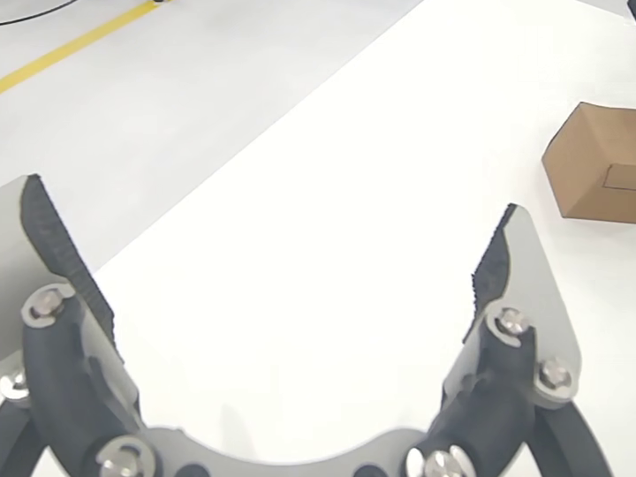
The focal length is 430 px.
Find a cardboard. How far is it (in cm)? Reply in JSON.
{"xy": [613, 162], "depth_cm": 35.0}
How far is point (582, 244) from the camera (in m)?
0.393
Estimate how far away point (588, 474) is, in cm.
6.8
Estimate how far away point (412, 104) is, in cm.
51.8
